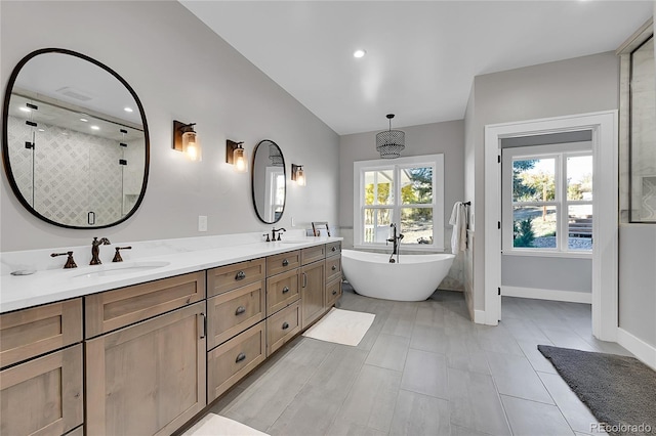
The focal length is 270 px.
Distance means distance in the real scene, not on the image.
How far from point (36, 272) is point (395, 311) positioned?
3.19 m

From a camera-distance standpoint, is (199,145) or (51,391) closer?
(51,391)

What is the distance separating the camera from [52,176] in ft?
4.46

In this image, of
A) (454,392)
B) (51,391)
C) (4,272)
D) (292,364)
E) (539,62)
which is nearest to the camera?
(51,391)

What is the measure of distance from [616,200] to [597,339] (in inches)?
53.2

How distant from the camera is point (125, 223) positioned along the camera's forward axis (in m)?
1.66

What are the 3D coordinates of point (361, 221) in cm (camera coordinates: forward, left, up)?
(507, -63, -7)

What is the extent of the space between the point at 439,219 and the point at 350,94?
251cm

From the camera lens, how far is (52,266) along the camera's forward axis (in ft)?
4.42

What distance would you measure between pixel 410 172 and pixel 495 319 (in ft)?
8.89

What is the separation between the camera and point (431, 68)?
2.88 m

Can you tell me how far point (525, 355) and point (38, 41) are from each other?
12.7 feet

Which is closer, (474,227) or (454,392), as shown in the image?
(454,392)

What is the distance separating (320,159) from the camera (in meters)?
4.39

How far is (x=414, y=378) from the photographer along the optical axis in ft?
6.48

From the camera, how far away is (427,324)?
9.71 ft

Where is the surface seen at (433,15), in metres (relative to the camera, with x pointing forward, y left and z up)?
(2.13, -0.83, 1.60)

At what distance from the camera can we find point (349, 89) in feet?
11.0

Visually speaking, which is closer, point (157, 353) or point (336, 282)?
point (157, 353)

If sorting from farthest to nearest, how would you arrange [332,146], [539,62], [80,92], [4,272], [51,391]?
[332,146] > [539,62] > [80,92] > [4,272] > [51,391]

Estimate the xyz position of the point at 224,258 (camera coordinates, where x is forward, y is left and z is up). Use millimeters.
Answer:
(1684, 642, -252)

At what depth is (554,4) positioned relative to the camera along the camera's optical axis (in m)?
2.01

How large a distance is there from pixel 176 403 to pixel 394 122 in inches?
177
